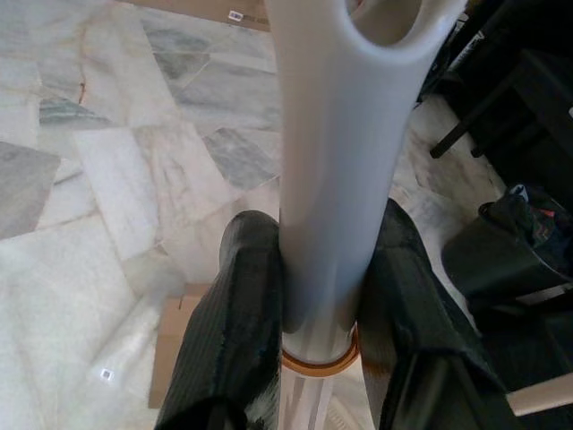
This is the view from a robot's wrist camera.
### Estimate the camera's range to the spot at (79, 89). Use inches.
Depth: 35.3 inches.

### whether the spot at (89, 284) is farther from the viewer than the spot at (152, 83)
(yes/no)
No

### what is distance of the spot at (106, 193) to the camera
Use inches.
I'd say 31.2 inches.

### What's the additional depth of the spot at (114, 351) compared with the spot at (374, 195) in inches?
By about 22.9 inches.

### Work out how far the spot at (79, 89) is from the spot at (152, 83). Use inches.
Straight line: 7.3 inches.

